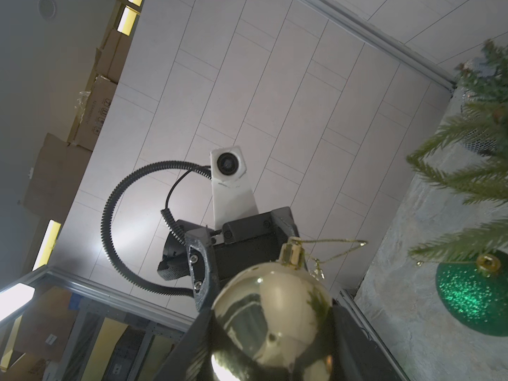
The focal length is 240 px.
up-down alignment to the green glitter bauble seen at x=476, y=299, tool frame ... 53mm down
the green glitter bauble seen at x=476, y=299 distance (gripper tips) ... 157mm
